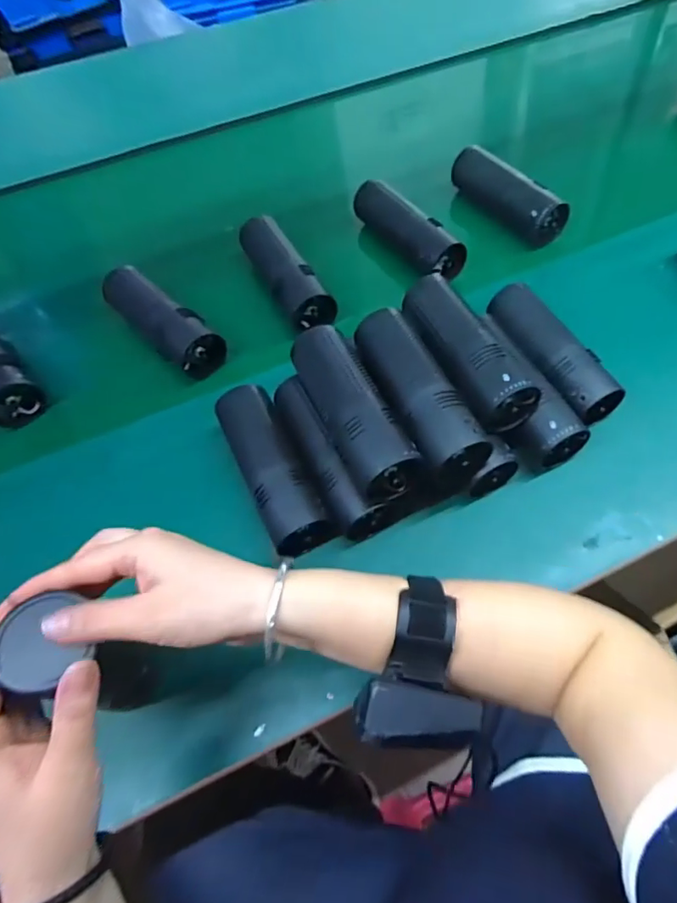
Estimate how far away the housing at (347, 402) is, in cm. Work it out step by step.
Edge pixels: (302, 332), (404, 493)
Actual span ≈ 16.3 cm
Span in the image = √((404 − 302)² + (493 − 332)²) = 191 px
Focal length ≈ 520 px
Distance from the camera = focal length × actual span / span in the image = 520 × 16.3 / 191 = 44.4 cm
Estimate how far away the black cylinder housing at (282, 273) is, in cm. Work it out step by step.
Edge pixels: (250, 218), (329, 324)
Actual span ≈ 15.3 cm
Span in the image = √((329 − 250)² + (324 − 218)²) = 132 px
Distance from the camera = focal length × actual span / span in the image = 520 × 15.3 / 132 = 60.3 cm
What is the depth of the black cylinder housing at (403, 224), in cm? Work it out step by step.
Edge pixels: (358, 188), (458, 273)
Actual span ≈ 16.1 cm
Span in the image = √((458 − 358)² + (273 − 188)²) = 131 px
Distance from the camera = focal length × actual span / span in the image = 520 × 16.1 / 131 = 63.9 cm
